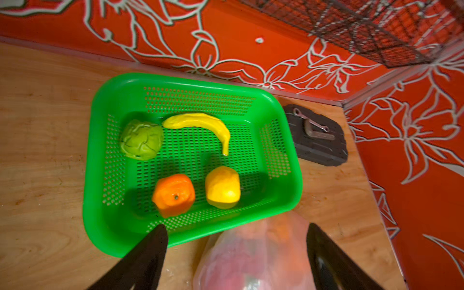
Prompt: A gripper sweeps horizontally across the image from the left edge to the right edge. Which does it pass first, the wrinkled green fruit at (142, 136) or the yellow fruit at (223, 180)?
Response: the wrinkled green fruit

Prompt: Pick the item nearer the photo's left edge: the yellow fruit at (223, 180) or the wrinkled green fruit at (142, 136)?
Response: the wrinkled green fruit

